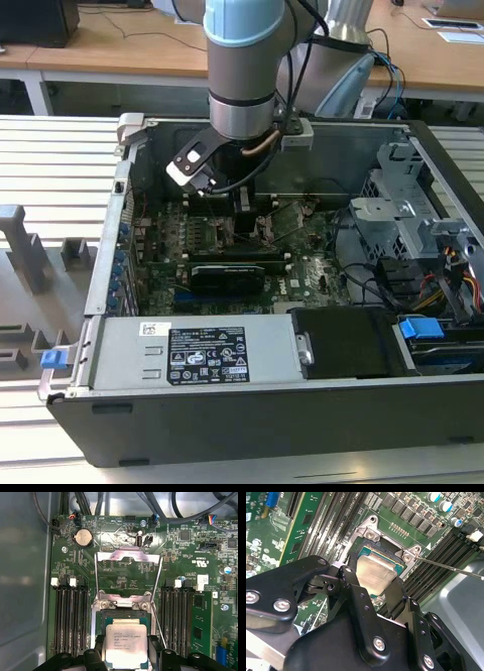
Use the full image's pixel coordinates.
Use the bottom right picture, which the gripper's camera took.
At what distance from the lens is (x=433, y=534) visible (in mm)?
143

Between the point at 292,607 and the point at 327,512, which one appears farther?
the point at 327,512

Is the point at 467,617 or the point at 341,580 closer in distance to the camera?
the point at 341,580

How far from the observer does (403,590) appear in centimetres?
13.2

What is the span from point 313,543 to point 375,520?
68 millimetres

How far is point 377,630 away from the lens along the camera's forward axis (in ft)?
0.223

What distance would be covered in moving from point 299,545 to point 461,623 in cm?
18.0

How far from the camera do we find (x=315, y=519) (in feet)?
0.458

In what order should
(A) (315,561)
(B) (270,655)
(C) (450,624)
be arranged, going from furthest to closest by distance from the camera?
1. (C) (450,624)
2. (A) (315,561)
3. (B) (270,655)

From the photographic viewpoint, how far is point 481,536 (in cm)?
13.2

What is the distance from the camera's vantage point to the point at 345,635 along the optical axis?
0.215 ft

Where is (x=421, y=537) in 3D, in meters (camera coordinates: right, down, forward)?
(0.059, -0.044, 0.151)

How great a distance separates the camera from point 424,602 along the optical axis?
197mm

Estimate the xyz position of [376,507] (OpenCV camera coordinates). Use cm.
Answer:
(1.2, -6.8, 13.6)

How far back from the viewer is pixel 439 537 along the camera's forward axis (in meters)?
0.151

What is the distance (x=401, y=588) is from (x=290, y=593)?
9.5 cm

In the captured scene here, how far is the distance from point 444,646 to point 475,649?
5.8cm

